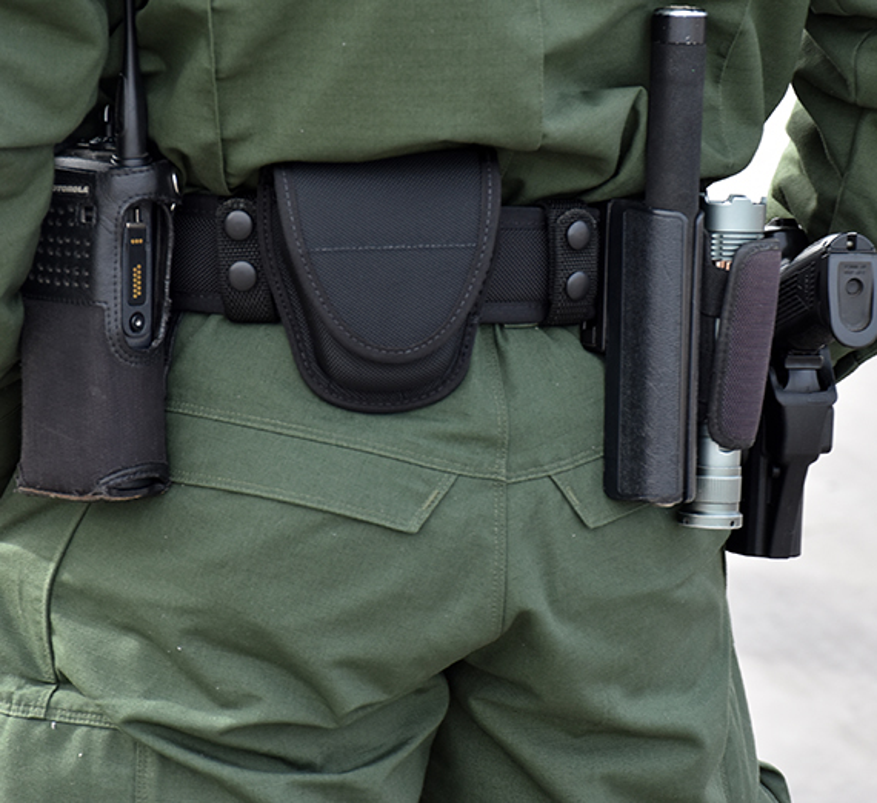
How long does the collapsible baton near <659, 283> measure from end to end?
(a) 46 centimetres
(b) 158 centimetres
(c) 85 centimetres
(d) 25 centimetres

(d) 25 centimetres

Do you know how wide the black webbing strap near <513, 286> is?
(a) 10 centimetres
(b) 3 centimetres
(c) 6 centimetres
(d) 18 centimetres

(c) 6 centimetres

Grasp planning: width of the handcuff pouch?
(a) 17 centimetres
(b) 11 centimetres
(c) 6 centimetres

(b) 11 centimetres

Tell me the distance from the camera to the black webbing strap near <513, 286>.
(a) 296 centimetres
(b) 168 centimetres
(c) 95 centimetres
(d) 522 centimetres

(c) 95 centimetres

